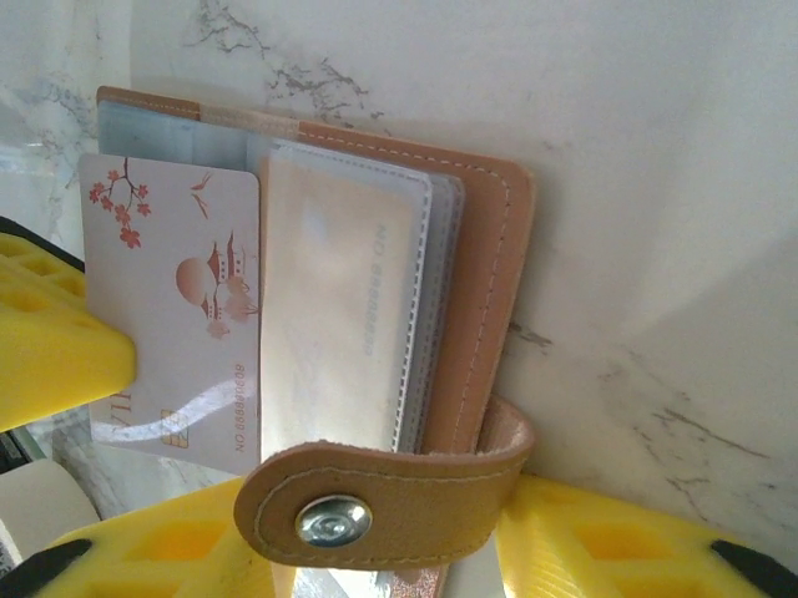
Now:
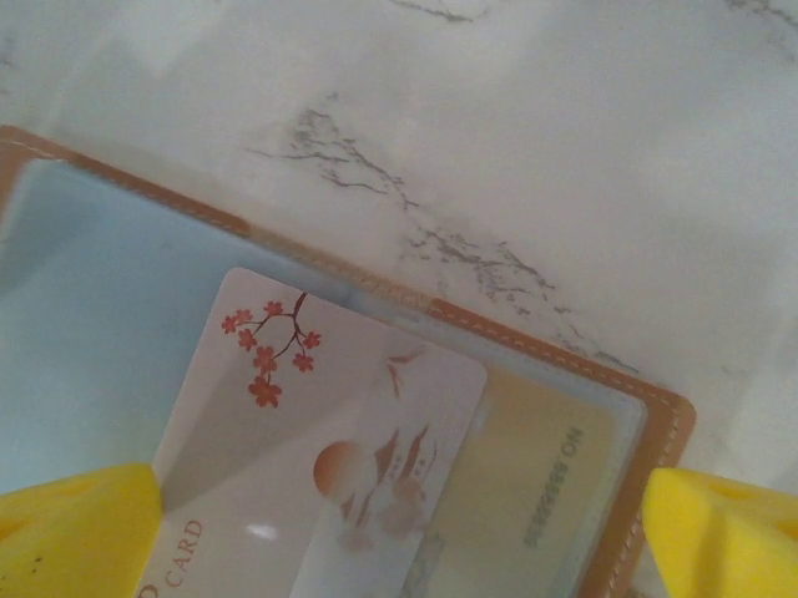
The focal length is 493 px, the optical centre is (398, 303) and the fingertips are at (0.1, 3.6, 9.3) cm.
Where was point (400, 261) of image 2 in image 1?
[267, 104]
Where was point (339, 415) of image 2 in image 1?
[178, 241]
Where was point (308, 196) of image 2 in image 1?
[213, 69]
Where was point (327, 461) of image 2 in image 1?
[182, 276]
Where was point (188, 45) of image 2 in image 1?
out of view
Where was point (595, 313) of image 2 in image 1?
[404, 109]
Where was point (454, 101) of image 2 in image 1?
out of view
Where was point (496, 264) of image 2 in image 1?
[323, 84]
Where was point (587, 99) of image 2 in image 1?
out of view
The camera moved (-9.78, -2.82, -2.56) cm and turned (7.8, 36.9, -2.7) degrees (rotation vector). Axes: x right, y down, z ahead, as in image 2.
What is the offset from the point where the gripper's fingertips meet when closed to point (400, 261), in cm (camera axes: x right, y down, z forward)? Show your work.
In image 1: (267, 104)
Lens distortion: small
Corrected for the turn = (267, 104) rotated by (-7.8, -36.9, 2.7) degrees = (-183, 81)
Shift in x = -183 - 400 = -583 px
Pixels from centre = -183 - 398 = -581 px
Depth = (focal length * move right - pixels from centre * move ahead) / shift = (493 * (-9.78) - (-581) * (-2.56)) / (-583) = (-4821.54 - 1487.36) / (-583) = -6308.9 / (-583) = 10.8 cm
Right of the camera = (x - centre x) * depth / focal length = (400 - 398) * 10.8 / 493 = 0.0 cm
Down from the camera = (y - centre y) * depth / focal length = (261 - 303) * 10.8 / 493 = -0.9 cm
From the fingertips = (right, down, depth) - fingertips = (0.0, -0.9, 10.8) - (0.1, 3.6, 9.3) = (-0.1, -4.5, 1.5) cm
If I closed now, would that point be between the fingertips? no
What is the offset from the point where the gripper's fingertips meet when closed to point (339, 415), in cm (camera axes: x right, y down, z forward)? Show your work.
In image 1: (178, 241)
Lens distortion: small
Corrected for the turn = (178, 241) rotated by (-7.8, -36.9, 2.7) degrees = (-471, 257)
Shift in x = -471 - 339 = -810 px
Pixels from centre = -471 - 398 = -869 px
Depth = (focal length * move right - pixels from centre * move ahead) / shift = (493 * (-9.78) - (-869) * (-2.56)) / (-810) = (-4821.54 - 2224.64) / (-810) = -7046.18 / (-810) = 8.7 cm
Right of the camera = (x - centre x) * depth / focal length = (339 - 398) * 8.7 / 493 = -1.0 cm
Down from the camera = (y - centre y) * depth / focal length = (415 - 303) * 8.7 / 493 = 2.0 cm
From the fingertips = (right, down, depth) - fingertips = (-1.0, 2.0, 8.7) - (0.1, 3.6, 9.3) = (-1.1, -1.6, -0.6) cm
If I closed now, would that point be between the fingertips? maybe
